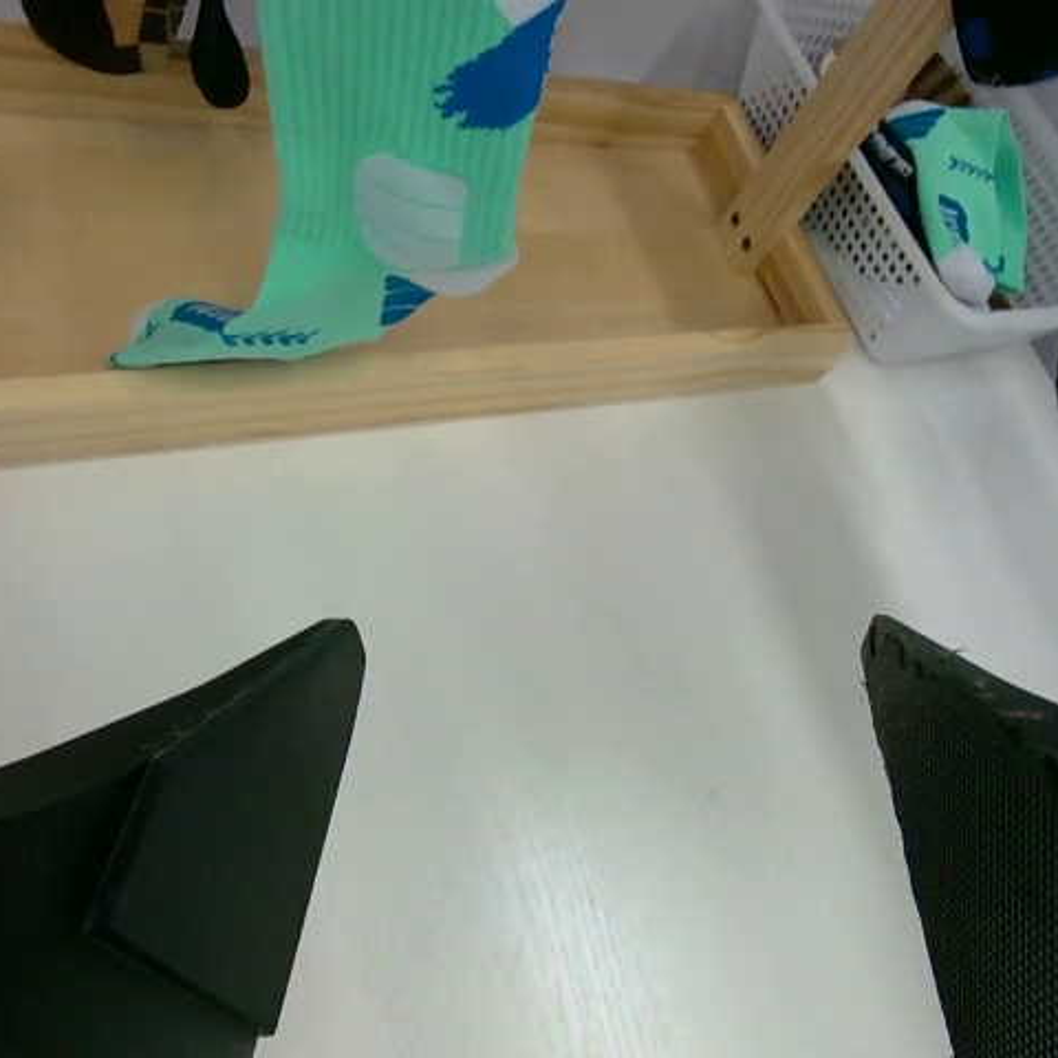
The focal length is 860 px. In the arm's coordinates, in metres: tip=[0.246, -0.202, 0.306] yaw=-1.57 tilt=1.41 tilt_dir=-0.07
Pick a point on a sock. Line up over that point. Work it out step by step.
Sock: pixel (402, 100)
Going straight down, the gripper lands at: (362, 873)
Gap right in the image ≈ -0.050 m, ignoring height (the point only appears right of the landing spot because of the viewpoint)
Gap up in the image ≈ 0.190 m
Image right, in the arm's axes = (cos(yaw), sin(yaw)) = (cos(-1.57), sin(-1.57)) = (0.001, -1.000)
Image up, in the arm's axes = (-sin(yaw), cos(yaw)) = (1.000, 0.001)
Move = gap right · image right + gap up · image up = -0.050 · (0.001, -1.000) + 0.190 · (1.000, 0.001) = (0.190, 0.050) m
Goal = tip + move = (0.246, -0.202) + (0.190, 0.050) = (0.436, -0.152) m
Length of the move = √(0.190² + 0.050²) = 0.196 m
Lined up to begin with (within 0.02 m)? 0.196 ≥ 0.02, so no
